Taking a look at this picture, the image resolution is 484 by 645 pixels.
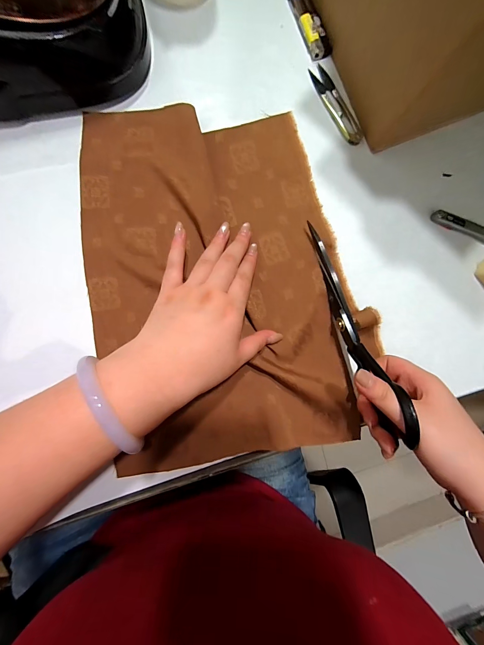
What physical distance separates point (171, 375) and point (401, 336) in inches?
10.77

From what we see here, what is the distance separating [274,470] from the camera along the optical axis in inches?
17.78

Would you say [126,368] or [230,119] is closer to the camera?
[126,368]

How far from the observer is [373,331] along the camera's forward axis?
1.079 ft

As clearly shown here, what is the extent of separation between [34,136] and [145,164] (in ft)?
0.383

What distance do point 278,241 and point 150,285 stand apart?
0.150 meters

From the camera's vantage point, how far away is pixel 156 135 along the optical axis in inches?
11.82

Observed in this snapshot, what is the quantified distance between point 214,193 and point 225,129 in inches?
3.22

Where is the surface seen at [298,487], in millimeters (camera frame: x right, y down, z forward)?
(94, 273, 471)

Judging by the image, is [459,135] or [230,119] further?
[459,135]

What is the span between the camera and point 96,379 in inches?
8.07

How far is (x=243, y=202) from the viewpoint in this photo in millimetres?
317

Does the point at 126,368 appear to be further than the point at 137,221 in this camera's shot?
No

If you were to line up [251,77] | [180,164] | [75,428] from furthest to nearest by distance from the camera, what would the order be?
[251,77]
[180,164]
[75,428]

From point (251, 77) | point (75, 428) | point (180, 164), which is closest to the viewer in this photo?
point (75, 428)

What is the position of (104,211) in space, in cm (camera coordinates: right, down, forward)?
(-14.5, -11.7, 30.1)

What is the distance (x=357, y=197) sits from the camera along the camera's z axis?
0.332 m

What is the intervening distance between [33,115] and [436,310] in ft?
1.586

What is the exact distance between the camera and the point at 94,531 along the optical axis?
39.0 centimetres

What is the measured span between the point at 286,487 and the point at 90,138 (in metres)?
0.540

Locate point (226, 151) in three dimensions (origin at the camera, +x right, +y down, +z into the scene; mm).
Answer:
(-17, -190, 315)

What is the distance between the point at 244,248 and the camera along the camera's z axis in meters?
0.299

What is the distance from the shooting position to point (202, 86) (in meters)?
0.319
